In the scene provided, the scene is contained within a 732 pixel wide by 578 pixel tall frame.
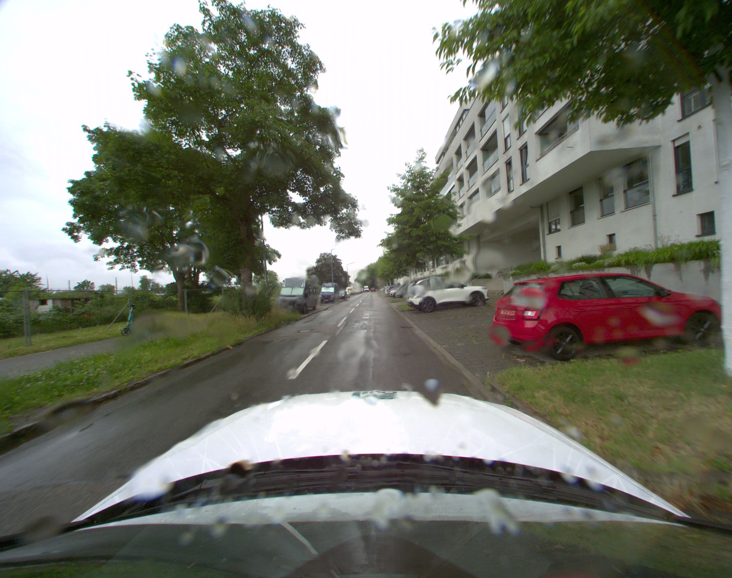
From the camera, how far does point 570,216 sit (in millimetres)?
17713

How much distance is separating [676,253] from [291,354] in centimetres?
1245

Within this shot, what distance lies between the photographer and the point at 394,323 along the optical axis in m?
11.7

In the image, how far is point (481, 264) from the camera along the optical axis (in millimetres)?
32137

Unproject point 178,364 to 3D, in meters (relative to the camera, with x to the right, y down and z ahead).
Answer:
(-4.43, 1.75, 6.31)

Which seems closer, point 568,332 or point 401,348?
point 568,332

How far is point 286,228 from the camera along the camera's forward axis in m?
16.9

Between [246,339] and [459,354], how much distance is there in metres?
7.27

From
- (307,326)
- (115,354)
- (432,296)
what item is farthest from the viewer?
(432,296)

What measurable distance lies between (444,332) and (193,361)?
272 inches

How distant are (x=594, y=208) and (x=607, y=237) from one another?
1.86 metres

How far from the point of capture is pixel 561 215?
18336 mm

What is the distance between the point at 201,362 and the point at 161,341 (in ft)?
7.94

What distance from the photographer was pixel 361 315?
15019 millimetres

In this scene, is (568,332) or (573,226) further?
(573,226)

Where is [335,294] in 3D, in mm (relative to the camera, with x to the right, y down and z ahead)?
(-4615, 938, 34915)

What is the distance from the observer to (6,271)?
2213 inches

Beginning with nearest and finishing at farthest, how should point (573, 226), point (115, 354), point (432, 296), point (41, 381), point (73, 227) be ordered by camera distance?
point (41, 381), point (115, 354), point (432, 296), point (573, 226), point (73, 227)

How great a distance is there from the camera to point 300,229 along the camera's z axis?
54.6ft

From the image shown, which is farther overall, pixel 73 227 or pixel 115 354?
pixel 73 227

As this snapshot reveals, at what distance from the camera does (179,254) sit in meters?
25.7

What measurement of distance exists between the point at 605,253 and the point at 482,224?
13.3 metres

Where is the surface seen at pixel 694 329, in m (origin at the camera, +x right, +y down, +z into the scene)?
(5.81, 0.75, 4.92)
